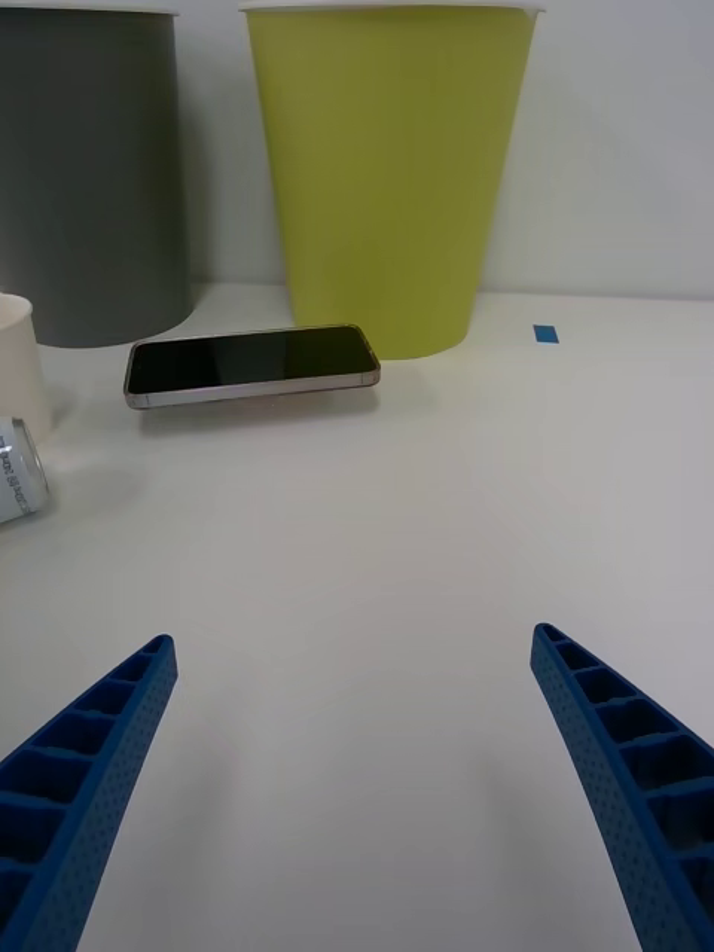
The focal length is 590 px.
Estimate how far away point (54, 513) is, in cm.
32.0
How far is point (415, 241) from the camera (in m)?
0.41
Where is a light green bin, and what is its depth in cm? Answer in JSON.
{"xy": [390, 162], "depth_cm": 37.6}
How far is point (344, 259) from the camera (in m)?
0.43
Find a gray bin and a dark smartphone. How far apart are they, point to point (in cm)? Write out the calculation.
Gray bin: at (89, 179), depth ≈ 41.4 cm
Dark smartphone: at (250, 365), depth ≈ 38.2 cm
Offset across the image ≈ 18.6 cm
Depth offset = 41.4 - 38.2 = 3.2 cm
Total distance = √(offset across the image² + depth offset²) = √(18.6² + 3.2²) = 18.9 cm
